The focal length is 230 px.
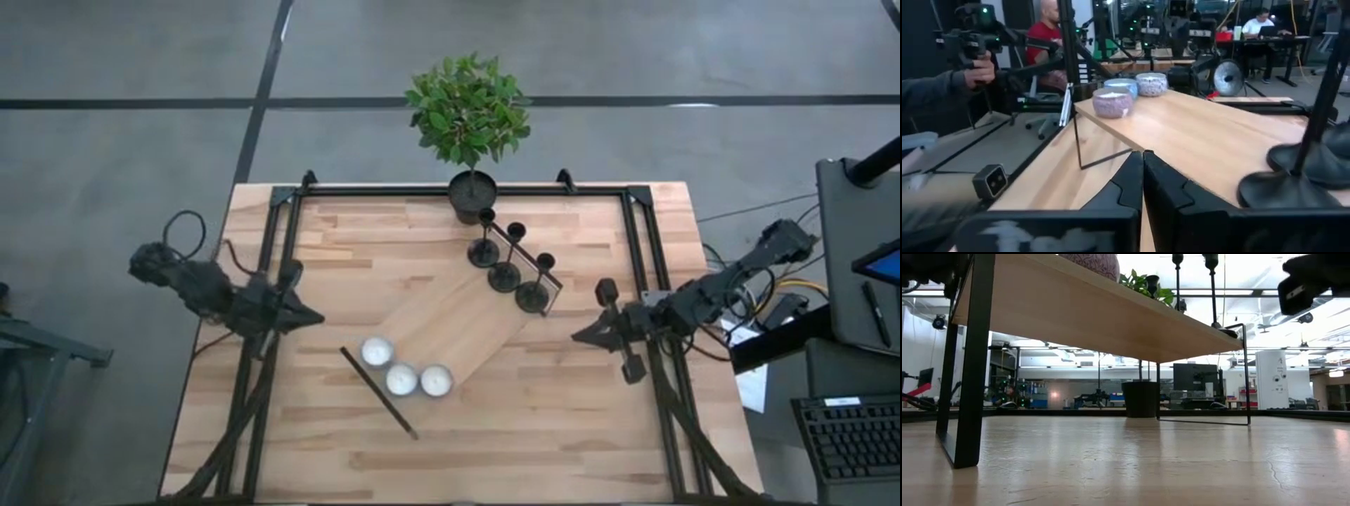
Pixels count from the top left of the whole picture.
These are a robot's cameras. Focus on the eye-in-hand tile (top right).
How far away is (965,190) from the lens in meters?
0.695

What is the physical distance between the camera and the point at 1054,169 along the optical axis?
489 millimetres

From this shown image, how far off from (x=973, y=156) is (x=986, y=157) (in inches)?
5.71

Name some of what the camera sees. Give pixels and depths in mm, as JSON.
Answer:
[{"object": "table", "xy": [1196, 129], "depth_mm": 301}]

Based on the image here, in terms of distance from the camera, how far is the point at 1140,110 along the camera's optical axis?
0.377m

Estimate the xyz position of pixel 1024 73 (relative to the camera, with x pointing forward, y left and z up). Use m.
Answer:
(0.839, 0.370, 0.192)

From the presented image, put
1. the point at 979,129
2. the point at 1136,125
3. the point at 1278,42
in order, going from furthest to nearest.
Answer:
the point at 1278,42 → the point at 979,129 → the point at 1136,125

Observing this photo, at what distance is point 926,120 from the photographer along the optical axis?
236.9 centimetres

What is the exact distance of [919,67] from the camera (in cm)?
226.7

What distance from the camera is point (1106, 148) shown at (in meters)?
0.560

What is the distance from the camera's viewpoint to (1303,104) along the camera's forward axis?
0.706 meters

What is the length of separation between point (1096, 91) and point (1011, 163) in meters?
1.973

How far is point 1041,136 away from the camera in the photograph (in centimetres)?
245.2

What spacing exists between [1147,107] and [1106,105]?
0.084 meters

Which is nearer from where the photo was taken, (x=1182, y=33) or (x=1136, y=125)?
(x=1136, y=125)

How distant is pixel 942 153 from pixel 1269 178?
111.59 inches

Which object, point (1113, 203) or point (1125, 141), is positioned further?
point (1125, 141)

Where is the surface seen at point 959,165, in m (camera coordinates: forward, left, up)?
(2.031, 1.491, -0.368)
